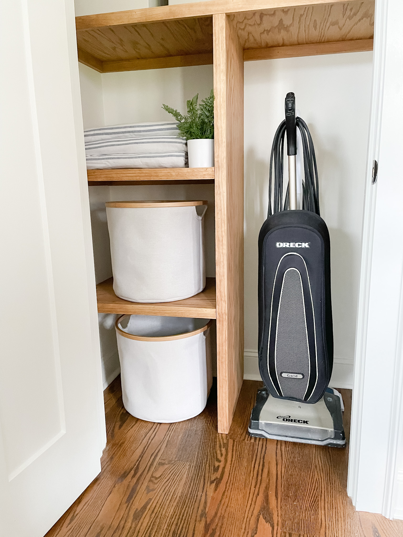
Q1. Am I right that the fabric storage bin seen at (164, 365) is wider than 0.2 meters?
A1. Yes

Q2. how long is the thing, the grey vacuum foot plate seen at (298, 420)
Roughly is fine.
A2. 0.3 meters

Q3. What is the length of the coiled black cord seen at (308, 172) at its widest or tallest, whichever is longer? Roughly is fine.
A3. 0.3 meters

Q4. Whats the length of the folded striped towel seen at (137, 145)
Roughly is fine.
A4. 0.3 meters

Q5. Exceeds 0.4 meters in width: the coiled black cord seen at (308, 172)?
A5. No

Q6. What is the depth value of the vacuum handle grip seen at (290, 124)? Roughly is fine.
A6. 2.0 meters

